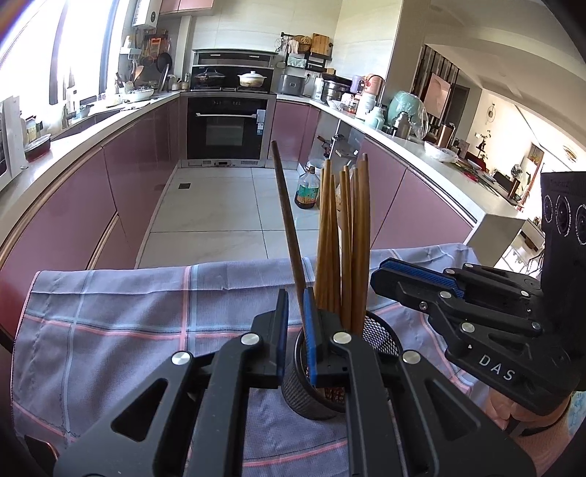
If I'm looking through this camera, how far away is the surface at <351, 373>? Answer in a sentence.
Answer: It's roughly 0.06 metres from the lens.
What's the camera depth reading for the surface at <175, 246>? Answer in a sentence.
Answer: I'd say 1.27 metres.
i need the depth for the surface at <273, 340>
Tell me briefly.
Answer: Somewhere near 0.08 metres.
What's the distance from my viewpoint to the checked cloth at <128, 315>? Tell me briefly.
Answer: Approximately 0.21 metres.
Please determine how far apart the surface at <273, 340> and the surface at <175, 246> are. Answer in a sentence.
Answer: It comes to 1.40 metres.
